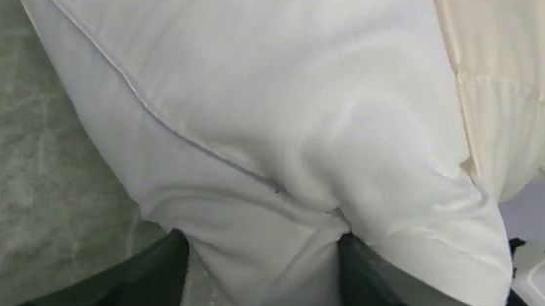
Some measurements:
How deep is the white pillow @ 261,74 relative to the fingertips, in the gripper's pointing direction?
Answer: 1.5 inches
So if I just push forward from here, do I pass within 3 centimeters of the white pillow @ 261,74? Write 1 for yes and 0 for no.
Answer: 0
